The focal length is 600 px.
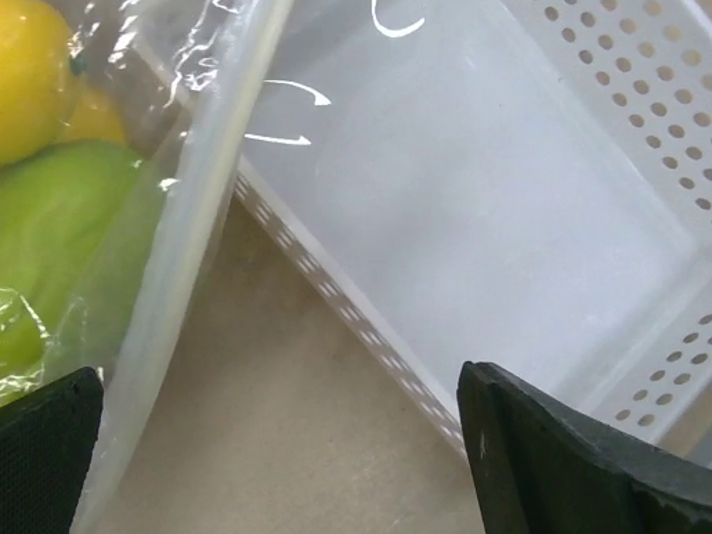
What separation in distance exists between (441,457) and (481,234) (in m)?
0.119

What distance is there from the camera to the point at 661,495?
69 mm

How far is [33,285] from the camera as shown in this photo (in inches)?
6.72

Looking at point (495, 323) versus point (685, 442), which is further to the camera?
point (685, 442)

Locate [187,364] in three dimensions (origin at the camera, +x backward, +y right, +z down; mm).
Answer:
(-280, -81, 47)

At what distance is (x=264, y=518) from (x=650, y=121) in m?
0.286

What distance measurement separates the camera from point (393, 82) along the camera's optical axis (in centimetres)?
32.3

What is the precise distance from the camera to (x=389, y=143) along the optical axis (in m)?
0.318

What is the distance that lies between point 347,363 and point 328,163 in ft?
0.336

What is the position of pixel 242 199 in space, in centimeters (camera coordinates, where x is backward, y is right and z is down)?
(-28.6, -5.5, -3.3)

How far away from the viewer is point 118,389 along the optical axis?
139 millimetres

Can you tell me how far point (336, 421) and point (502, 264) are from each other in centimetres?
12.2

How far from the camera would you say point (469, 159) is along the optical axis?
329mm

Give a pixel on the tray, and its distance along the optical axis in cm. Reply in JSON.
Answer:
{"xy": [693, 145], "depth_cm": 31.8}

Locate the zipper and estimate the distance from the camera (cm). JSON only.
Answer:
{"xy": [210, 173], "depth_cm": 13.4}

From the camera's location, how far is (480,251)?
12.75 inches

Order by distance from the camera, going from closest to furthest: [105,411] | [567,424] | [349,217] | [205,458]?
[567,424] → [105,411] → [205,458] → [349,217]

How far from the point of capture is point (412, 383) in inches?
10.82

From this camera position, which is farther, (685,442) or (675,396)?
(685,442)
